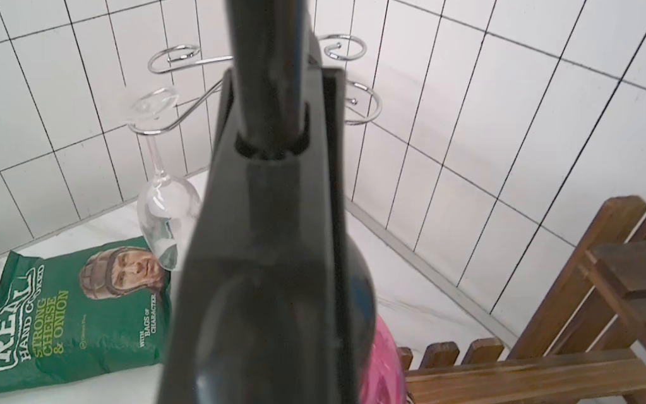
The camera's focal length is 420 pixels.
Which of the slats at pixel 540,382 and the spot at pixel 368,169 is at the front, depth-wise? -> slats at pixel 540,382
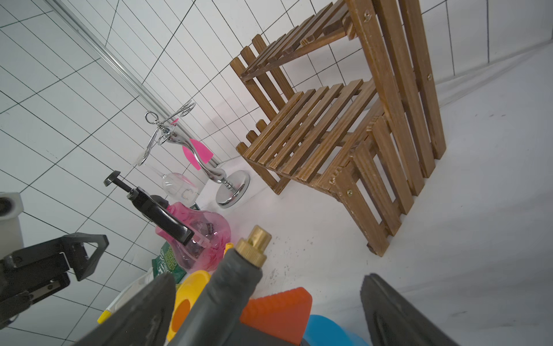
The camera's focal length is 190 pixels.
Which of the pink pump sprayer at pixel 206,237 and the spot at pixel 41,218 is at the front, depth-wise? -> pink pump sprayer at pixel 206,237
